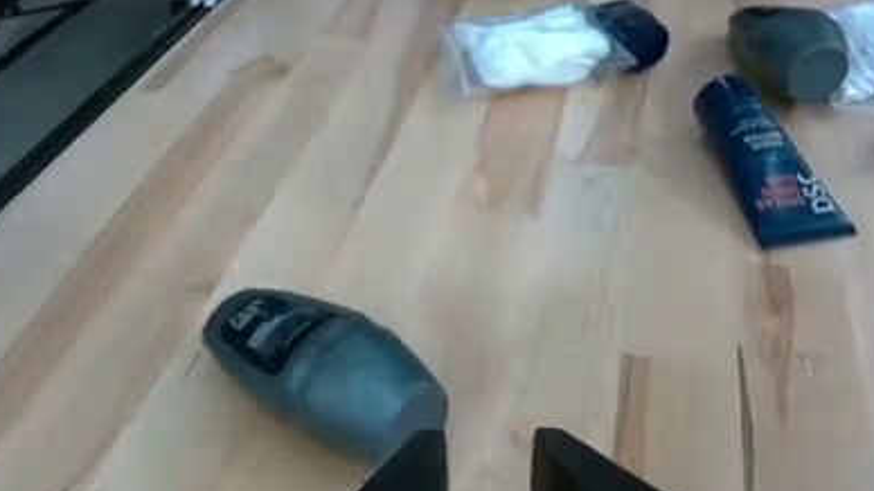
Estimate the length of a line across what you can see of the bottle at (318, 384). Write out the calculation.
Actual span ≈ 4.4 cm
Edge pixels: (295, 424), (361, 314)
Apparent span = √((361 − 295)² + (424 − 314)²) = 128 px
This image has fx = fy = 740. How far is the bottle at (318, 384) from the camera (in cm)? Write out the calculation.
Distance from the camera = focal length × actual span / apparent span = 740 × 4.4 / 128 = 25.4 cm
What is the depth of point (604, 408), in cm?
26.8
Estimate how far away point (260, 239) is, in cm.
34.8
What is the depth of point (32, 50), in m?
2.487
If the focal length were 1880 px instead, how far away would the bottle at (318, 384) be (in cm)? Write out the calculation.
Distance from the camera = focal length × actual span / apparent span = 1880 × 4.4 / 128 = 64.6 cm
